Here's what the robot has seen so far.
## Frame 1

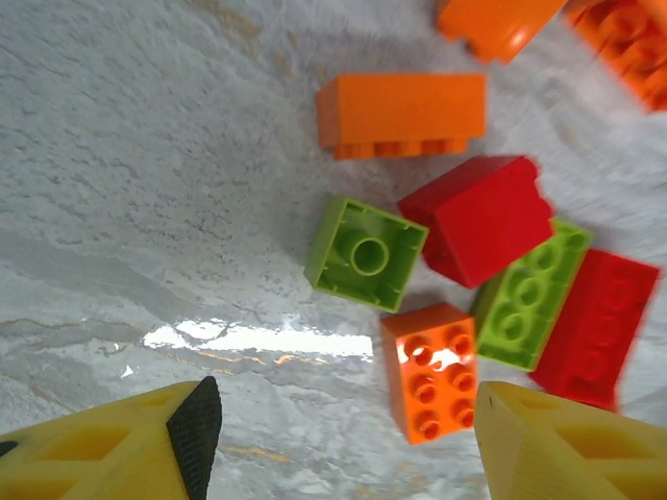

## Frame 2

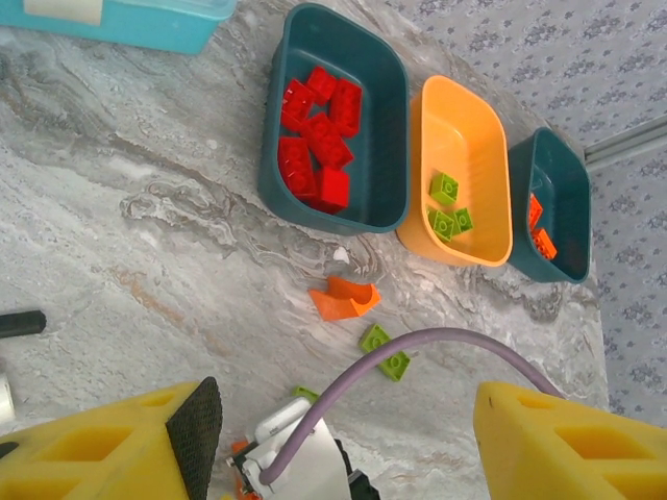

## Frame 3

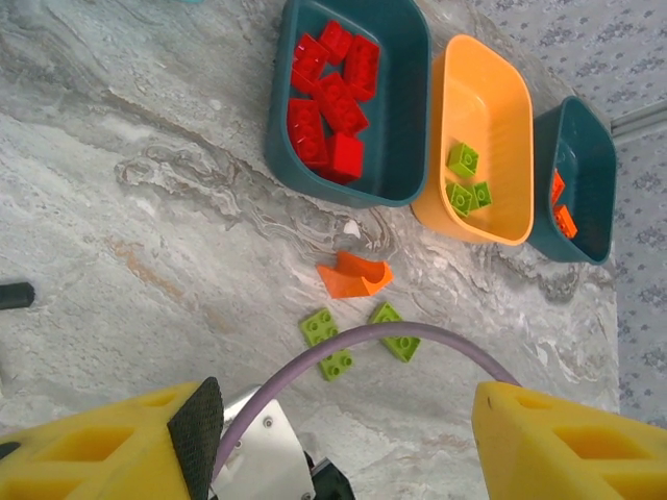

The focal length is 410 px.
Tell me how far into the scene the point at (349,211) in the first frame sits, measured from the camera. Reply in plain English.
The point at (349,211) in the first frame sits 14.4 cm from the camera.
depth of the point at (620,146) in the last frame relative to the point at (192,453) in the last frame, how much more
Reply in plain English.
How much farther the point at (620,146) in the last frame is than the point at (192,453) in the last frame from the camera: 79.3 cm.
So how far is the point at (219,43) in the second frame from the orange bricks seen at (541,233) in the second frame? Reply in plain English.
As the crow flies, the point at (219,43) in the second frame to the orange bricks seen at (541,233) in the second frame is 53.2 cm.
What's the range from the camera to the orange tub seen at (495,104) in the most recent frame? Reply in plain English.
From the look of it, the orange tub seen at (495,104) in the most recent frame is 56.6 cm from the camera.
